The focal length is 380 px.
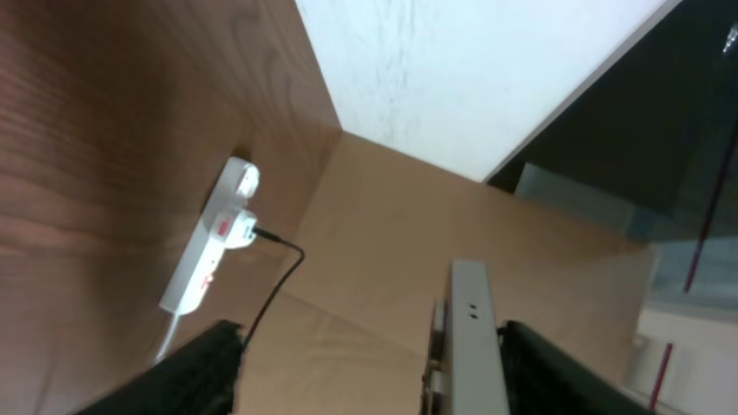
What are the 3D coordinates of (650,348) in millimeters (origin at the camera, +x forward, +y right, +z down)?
(2570, 1926, 966)

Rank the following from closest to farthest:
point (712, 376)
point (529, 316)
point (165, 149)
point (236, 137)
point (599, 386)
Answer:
point (599, 386)
point (165, 149)
point (236, 137)
point (529, 316)
point (712, 376)

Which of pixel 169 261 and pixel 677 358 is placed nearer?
pixel 169 261

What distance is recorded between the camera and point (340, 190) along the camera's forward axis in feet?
3.01

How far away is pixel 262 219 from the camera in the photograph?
2.233 ft

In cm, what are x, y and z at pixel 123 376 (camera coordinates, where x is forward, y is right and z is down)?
(45.7, -29.3, 20.2)

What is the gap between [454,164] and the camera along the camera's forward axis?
852 mm

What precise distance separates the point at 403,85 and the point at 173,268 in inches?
16.21

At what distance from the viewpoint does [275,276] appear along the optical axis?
0.91m

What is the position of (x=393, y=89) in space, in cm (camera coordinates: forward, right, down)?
(61.7, 3.9, -19.1)

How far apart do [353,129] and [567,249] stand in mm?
557

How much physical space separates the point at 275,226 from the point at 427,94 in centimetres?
39.0

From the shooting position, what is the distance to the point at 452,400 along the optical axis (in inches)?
2.57

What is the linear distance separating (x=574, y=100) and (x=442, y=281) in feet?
1.64

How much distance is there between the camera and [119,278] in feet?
1.24

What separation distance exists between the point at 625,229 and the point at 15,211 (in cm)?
106.4

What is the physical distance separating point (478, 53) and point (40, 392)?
546mm

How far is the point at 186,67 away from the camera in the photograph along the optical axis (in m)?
0.35

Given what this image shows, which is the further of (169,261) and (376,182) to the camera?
(376,182)

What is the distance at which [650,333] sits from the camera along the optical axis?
7.880 feet

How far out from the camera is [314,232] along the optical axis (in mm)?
900

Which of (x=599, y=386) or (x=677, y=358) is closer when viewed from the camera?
(x=599, y=386)

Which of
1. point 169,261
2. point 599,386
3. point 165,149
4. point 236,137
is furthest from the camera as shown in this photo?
point 236,137
